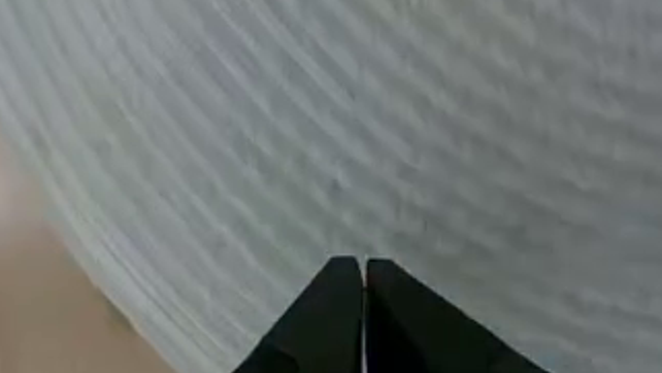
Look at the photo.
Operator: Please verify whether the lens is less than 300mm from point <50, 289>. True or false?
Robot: True.
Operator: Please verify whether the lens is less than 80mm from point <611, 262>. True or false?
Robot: False.
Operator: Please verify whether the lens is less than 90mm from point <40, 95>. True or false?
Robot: False.
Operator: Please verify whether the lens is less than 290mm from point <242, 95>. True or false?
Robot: True.
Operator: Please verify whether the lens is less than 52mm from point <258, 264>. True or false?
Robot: False.
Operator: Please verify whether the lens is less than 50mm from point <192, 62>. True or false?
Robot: False.
